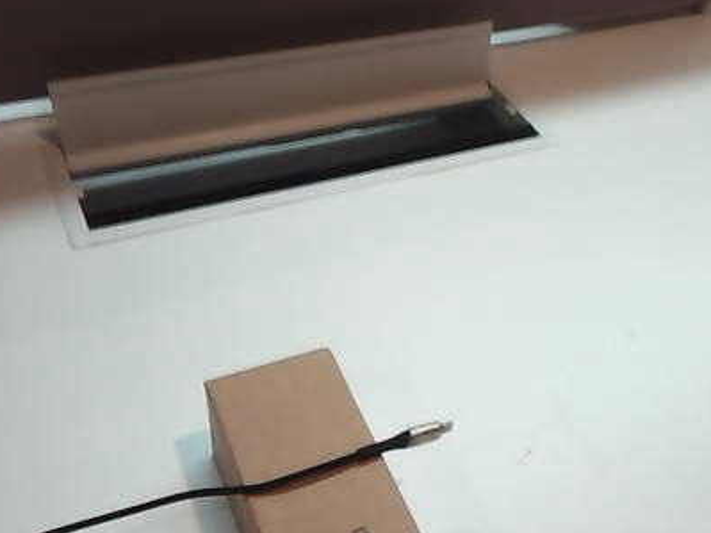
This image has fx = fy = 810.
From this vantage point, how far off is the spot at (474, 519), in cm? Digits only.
43.2
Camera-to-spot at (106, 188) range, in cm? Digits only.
60.8
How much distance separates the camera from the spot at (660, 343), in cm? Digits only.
53.2
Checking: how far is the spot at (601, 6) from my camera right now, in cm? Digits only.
80.0
